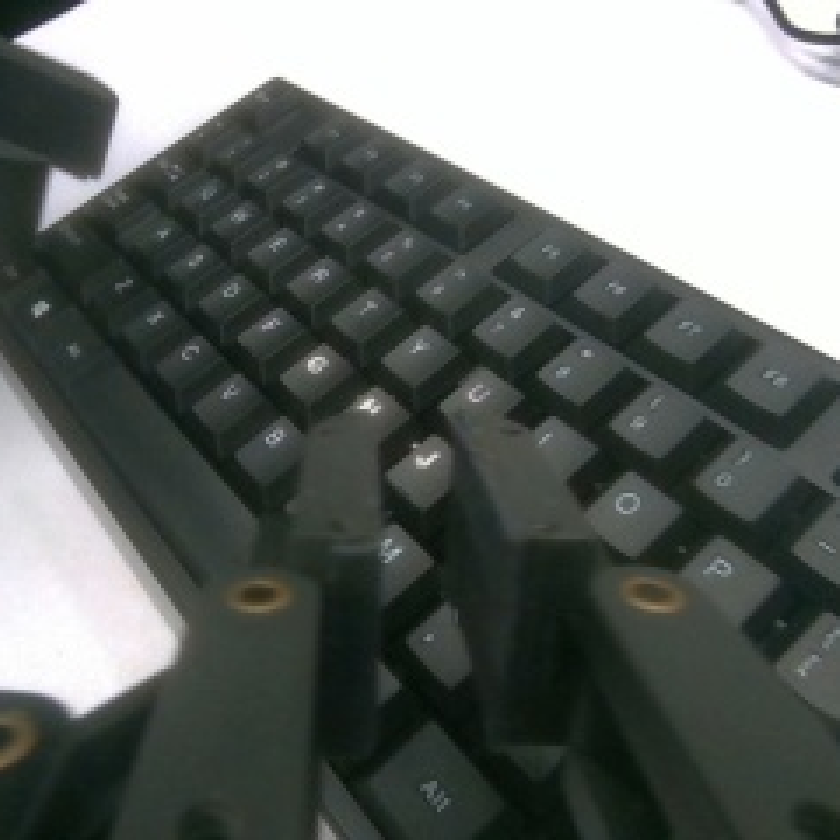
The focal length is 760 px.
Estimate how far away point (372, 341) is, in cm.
17.5
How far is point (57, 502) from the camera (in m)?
0.193
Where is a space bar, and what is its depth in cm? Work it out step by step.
Pixel: (152, 467)
Opposite edges: (112, 512), (191, 444)
Apparent size = sqrt((191 - 112)^2 + (512 - 444)^2) = 104 px
True size ≈ 2.4 cm
Distance from the camera = focal length * true size / apparent size = 760 * 2.4 / 104 = 17.5 cm
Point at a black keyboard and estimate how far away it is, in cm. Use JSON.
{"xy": [302, 278], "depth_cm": 19.3}
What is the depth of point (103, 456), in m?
0.180
